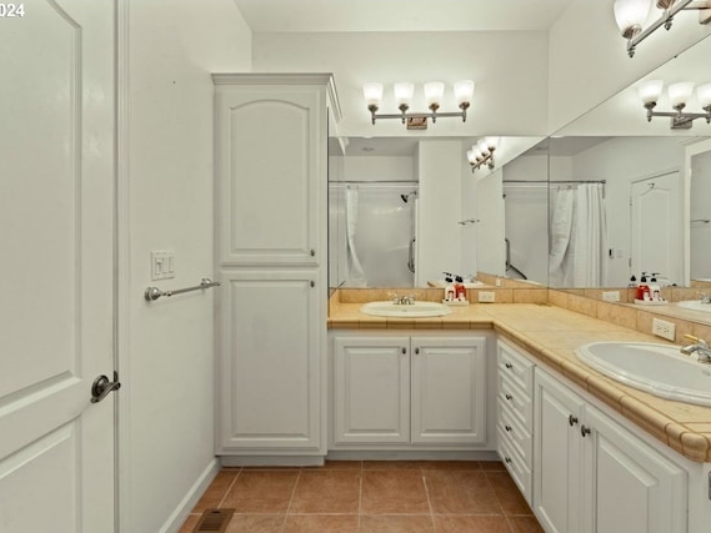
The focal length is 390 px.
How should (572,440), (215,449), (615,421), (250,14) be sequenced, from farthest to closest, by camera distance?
(250,14) → (215,449) → (572,440) → (615,421)

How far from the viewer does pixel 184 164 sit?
1.76 meters

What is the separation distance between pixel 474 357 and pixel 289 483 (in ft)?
3.96

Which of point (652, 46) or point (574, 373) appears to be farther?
point (652, 46)

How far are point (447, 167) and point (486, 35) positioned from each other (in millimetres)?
954

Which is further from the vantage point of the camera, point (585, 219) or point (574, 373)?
point (585, 219)

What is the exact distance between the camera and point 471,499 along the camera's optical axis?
6.22ft

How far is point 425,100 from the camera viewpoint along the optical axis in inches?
106

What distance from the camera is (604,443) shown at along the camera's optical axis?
1.15 metres

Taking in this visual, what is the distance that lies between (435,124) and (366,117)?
49cm

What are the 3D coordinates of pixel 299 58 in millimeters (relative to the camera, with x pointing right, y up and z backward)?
(-391, 1459, -2703)

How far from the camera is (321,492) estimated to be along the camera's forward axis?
1.98 m

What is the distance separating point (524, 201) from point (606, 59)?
93 centimetres

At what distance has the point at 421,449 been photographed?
7.21ft

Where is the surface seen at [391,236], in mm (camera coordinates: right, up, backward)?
(257, 211, -2703)

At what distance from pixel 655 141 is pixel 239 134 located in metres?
2.04

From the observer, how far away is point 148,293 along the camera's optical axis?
4.82ft

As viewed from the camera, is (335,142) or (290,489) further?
(335,142)

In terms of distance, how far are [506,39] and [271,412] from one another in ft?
9.48

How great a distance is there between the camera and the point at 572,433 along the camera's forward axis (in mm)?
1309

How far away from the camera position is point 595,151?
7.20 ft

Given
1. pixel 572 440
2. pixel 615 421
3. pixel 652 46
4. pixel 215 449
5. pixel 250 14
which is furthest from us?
pixel 250 14

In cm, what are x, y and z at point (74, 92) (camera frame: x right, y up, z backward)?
(-72, 45, -102)
